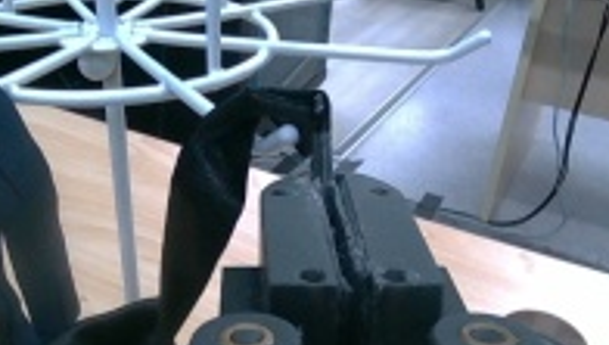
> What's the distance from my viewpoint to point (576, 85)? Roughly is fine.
Point (576, 85) sits about 5 feet away.
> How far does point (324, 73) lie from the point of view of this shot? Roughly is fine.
Estimated at 7 feet.
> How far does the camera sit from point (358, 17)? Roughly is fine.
I'd estimate 10 feet.
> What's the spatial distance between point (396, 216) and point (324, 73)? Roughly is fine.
approx 7 feet
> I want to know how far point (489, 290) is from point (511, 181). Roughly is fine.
It comes to 5 feet.
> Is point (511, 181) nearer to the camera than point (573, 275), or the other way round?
Point (573, 275).
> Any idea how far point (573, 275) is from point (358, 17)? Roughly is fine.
Best guess: 9 feet.
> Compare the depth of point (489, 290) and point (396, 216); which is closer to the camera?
Should be point (396, 216).
